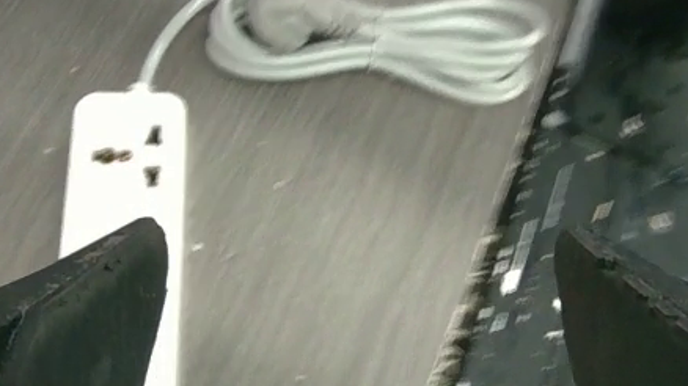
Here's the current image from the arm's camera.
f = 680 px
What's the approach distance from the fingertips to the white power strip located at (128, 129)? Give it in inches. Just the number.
4.9
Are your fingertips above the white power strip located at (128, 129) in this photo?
no
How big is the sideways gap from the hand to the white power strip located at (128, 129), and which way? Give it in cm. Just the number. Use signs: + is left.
+10.6
